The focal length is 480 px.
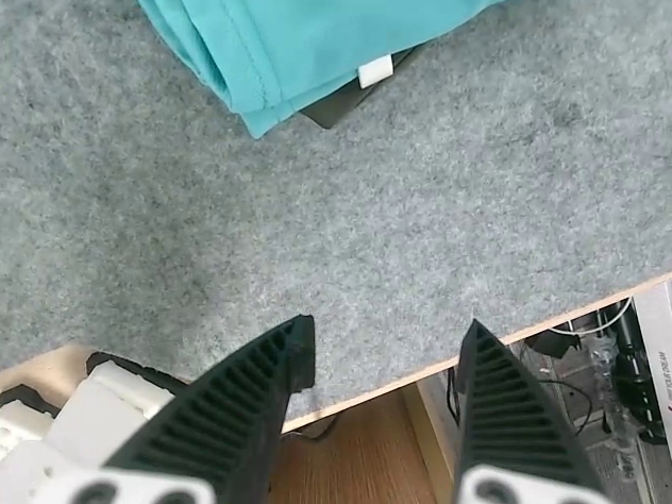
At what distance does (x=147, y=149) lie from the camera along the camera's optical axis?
216mm

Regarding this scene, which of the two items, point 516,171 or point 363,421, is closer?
point 516,171

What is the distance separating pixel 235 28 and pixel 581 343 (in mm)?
1102

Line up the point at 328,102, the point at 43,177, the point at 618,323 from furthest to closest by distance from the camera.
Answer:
the point at 618,323 → the point at 43,177 → the point at 328,102

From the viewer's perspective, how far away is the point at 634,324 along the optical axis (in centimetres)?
100.3

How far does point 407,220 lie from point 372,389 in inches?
3.87

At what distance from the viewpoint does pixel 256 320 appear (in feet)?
0.811

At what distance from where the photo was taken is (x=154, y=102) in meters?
0.210

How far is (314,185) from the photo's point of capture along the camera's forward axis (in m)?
0.227

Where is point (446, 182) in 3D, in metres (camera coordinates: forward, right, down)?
(0.231, 0.053, -0.034)

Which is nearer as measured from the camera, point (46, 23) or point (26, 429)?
point (46, 23)

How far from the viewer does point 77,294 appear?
9.20 inches

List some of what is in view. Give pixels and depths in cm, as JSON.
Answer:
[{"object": "grey desk", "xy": [420, 210], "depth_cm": 23.5}]

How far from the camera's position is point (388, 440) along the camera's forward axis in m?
0.404

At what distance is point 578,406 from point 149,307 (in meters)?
1.181

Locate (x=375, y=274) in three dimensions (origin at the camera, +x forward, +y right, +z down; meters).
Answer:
(0.244, 0.020, 0.012)

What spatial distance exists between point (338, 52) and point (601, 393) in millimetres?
1222

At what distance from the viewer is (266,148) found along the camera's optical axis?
0.219 m
